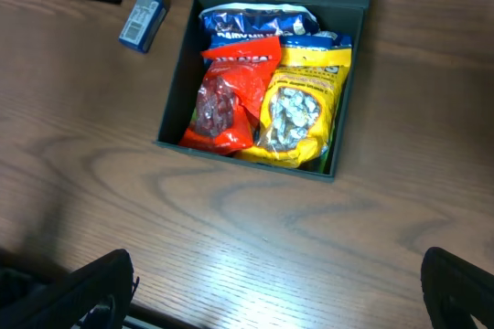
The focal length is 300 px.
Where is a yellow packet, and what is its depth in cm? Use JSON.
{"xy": [305, 90], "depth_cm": 32.0}
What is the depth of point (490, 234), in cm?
32.8
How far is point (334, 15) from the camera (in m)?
0.321
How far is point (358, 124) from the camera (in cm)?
36.9
